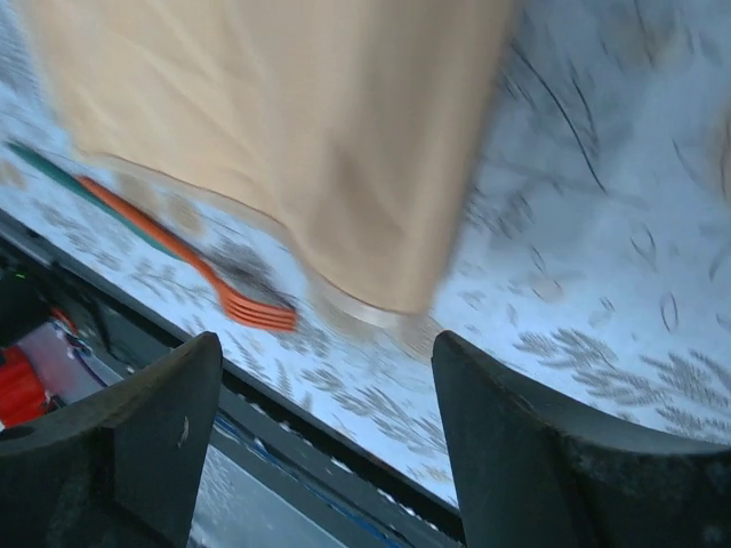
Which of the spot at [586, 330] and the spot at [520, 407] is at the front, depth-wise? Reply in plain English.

Of the spot at [586, 330] and the spot at [520, 407], the lower depth value goes to the spot at [520, 407].

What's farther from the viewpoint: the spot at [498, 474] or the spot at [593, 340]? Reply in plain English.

From the camera's viewpoint, the farther of the spot at [498, 474] and the spot at [593, 340] is the spot at [593, 340].

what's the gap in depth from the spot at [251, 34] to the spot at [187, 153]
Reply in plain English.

Along the optical axis, the spot at [187, 153] is offset behind the spot at [251, 34] by 56 millimetres.

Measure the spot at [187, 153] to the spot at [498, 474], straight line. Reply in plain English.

The distance from the spot at [187, 153] to the spot at [498, 474] is 198 millimetres.

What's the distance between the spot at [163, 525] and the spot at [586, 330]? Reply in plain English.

The real-world distance between the spot at [163, 525] and the spot at [586, 330] is approximately 139 millimetres.

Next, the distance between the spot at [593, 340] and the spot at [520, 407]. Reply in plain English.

The estimated distance from the spot at [520, 407] to the spot at [593, 340] is 95 millimetres.

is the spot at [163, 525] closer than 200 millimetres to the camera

yes

